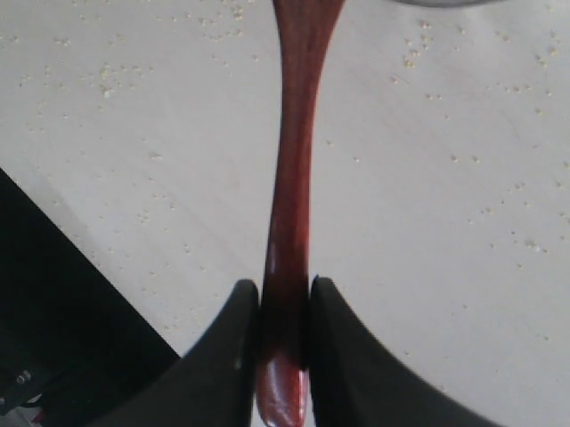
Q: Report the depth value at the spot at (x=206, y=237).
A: 27.6 centimetres
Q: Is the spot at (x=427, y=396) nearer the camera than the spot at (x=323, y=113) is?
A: yes
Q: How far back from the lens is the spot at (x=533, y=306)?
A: 23.8 centimetres
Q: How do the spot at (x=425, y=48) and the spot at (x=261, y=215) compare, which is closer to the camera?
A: the spot at (x=425, y=48)
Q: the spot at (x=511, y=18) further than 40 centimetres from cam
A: no
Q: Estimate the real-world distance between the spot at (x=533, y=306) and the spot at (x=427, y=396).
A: 20.6 centimetres
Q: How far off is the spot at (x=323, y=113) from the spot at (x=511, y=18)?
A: 9.6 centimetres
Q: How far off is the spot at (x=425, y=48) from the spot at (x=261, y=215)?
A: 12.6 centimetres
